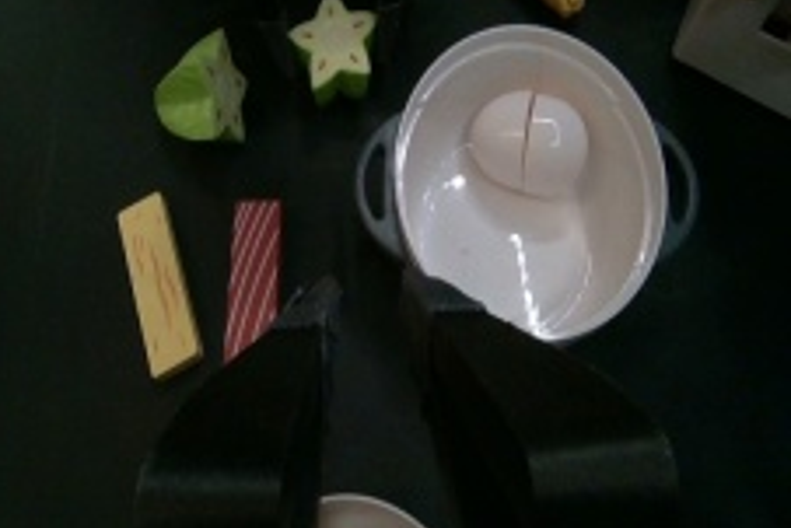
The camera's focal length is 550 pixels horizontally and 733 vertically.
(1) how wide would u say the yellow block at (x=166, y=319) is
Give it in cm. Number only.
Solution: 2.5
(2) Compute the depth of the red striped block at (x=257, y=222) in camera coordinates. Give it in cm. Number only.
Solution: 28.1
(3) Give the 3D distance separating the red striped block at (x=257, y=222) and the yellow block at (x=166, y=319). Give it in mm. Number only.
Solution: 58
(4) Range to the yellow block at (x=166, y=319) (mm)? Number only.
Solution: 270
